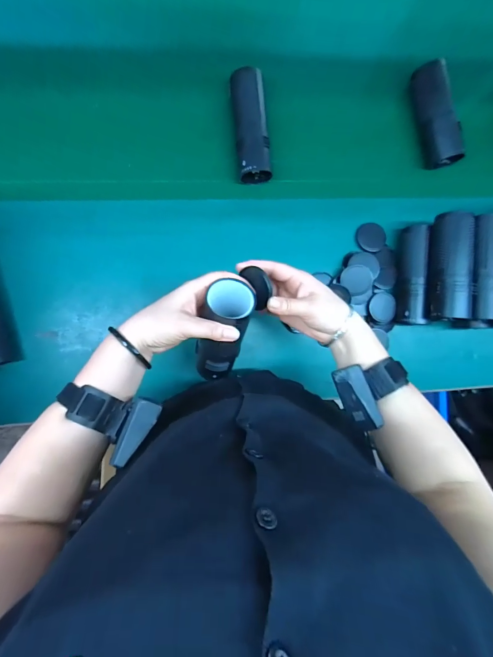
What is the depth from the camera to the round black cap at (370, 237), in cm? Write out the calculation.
Edge pixels: (354, 237), (386, 237)
Actual size parallel to the image plane ≈ 5.6 cm
Size in the image = 386 - 354 = 32 px
Focal length ≈ 340 px
Distance from the camera = focal length * actual size / size in the image = 340 * 5.6 / 32 = 59.5 cm
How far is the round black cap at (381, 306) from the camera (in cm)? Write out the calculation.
Edge pixels: (382, 291), (382, 325)
Actual size parallel to the image plane ≈ 5.8 cm
Size in the image = 325 - 291 = 34 px
Distance from the camera = focal length * actual size / size in the image = 340 * 5.8 / 34 = 58.0 cm
